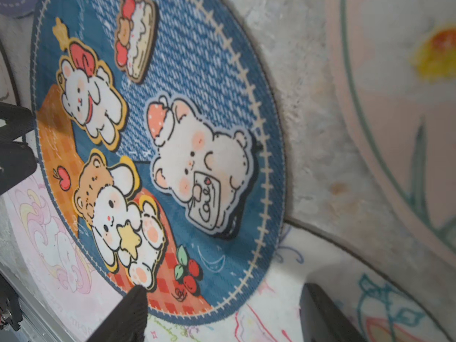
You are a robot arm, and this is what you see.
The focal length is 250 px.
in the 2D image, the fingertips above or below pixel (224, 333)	Above
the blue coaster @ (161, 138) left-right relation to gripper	Left
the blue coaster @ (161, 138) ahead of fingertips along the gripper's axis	1.8 inches
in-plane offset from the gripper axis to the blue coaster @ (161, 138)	Left 1.2 inches, up 1.6 inches
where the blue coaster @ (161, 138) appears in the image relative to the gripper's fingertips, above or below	Above
